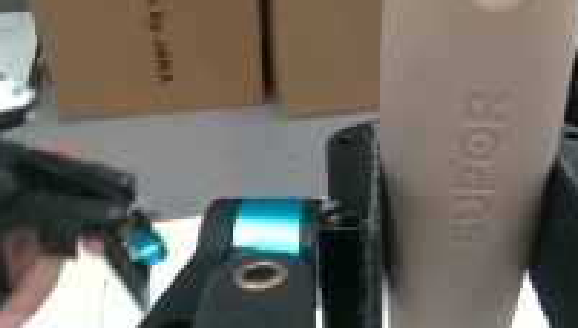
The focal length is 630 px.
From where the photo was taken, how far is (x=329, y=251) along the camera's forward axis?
0.078 m

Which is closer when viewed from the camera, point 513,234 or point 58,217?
point 513,234

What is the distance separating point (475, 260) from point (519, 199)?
1.3 cm

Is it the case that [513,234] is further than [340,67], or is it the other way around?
[340,67]

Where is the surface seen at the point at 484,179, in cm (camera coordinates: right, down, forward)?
(2.8, 0.2, 8.7)

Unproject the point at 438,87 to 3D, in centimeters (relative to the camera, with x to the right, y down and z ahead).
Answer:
(2.0, -1.0, 8.1)

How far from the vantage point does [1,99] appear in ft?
0.945

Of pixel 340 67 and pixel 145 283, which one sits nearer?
pixel 145 283

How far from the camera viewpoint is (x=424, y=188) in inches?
3.56

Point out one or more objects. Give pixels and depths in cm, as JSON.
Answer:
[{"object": "handle", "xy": [481, 21], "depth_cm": 7.4}]

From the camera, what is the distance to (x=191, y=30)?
1904mm

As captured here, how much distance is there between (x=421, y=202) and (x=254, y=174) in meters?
1.717

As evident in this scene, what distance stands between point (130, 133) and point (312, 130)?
54.3cm

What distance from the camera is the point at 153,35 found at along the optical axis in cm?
190.0

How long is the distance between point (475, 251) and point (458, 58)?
33mm

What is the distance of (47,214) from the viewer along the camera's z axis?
0.323 metres

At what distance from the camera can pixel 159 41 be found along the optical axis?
6.284ft

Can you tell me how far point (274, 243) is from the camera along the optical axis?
0.265 feet
